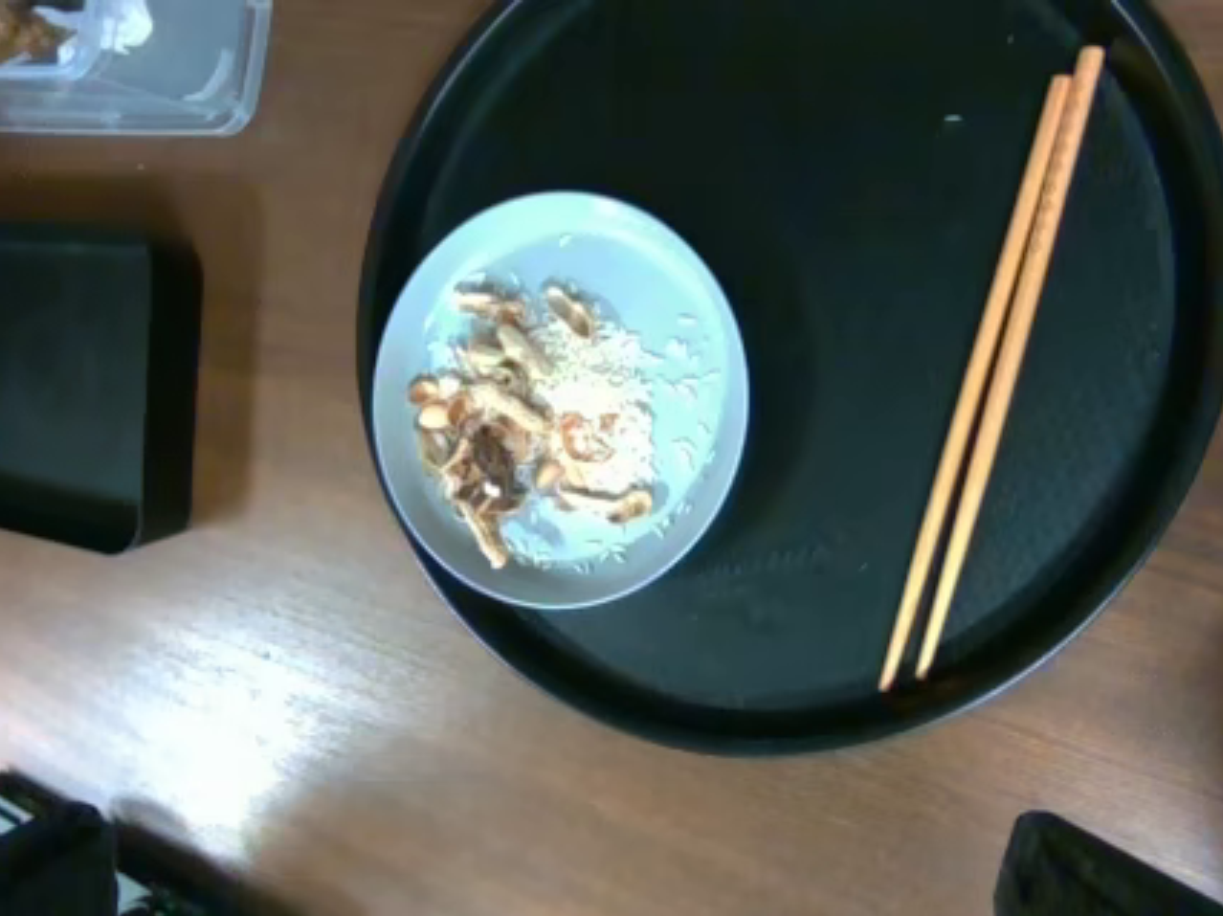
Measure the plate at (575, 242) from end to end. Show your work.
True span ≈ 18.7 cm
Edges: (559, 193), (559, 607)
Apparent span = 607 - 193 = 414 px
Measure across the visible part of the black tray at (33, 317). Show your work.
True span ≈ 19.4 cm
Edges: (23, 532), (34, 225)
Apparent span = sqrt((34 - 23)^2 + (532 - 225)^2) = 307 px
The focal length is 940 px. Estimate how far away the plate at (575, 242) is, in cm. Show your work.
Depth = focal length * true span / apparent span = 940 * 18.7 / 414 = 42.5 cm
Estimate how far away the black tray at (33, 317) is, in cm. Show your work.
Depth = focal length * true span / apparent span = 940 * 19.4 / 307 = 59.4 cm
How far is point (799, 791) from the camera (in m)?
0.409
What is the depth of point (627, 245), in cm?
41.6
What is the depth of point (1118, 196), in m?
0.339
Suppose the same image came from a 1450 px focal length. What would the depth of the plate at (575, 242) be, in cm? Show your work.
Depth = focal length * true span / apparent span = 1450 * 18.7 / 414 = 65.5 cm
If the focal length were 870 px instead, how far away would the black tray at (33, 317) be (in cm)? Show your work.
Depth = focal length * true span / apparent span = 870 * 19.4 / 307 = 55.0 cm
